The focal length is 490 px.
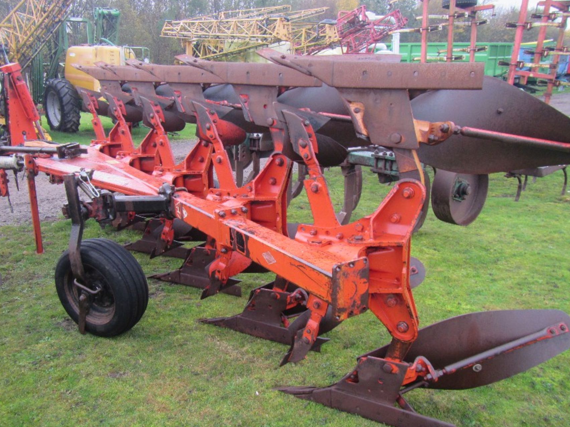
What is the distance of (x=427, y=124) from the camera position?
7.87 ft

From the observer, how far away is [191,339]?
3427mm

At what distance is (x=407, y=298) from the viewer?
2.49 meters

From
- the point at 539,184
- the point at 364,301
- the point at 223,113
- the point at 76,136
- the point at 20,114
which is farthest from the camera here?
the point at 76,136

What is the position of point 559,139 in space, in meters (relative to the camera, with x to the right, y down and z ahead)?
(1.46, -0.39, 2.65)

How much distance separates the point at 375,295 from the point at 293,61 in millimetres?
1328

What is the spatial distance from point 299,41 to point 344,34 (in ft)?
5.59

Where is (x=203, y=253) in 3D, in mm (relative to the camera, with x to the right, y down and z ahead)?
(-714, 349, 4282)

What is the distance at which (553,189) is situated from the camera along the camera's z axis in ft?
27.0

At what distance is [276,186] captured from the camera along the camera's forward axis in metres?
3.46

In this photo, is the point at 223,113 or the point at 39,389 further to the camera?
the point at 223,113

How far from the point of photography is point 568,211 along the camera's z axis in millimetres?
6883

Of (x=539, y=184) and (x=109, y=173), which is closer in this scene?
(x=109, y=173)

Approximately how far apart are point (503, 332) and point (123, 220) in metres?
4.24

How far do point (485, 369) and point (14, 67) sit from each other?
16.3 feet

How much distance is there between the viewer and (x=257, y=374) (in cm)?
301

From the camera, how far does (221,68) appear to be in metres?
3.57

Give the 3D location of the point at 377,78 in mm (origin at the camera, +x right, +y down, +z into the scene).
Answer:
(451, -657, 2406)

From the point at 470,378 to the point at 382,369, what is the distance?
47 cm

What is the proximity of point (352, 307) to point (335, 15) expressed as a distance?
38532mm

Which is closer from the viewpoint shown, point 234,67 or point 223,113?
point 234,67

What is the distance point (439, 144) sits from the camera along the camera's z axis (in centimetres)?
300

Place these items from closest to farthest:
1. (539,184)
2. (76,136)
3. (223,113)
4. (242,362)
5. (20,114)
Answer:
(242,362)
(223,113)
(20,114)
(539,184)
(76,136)
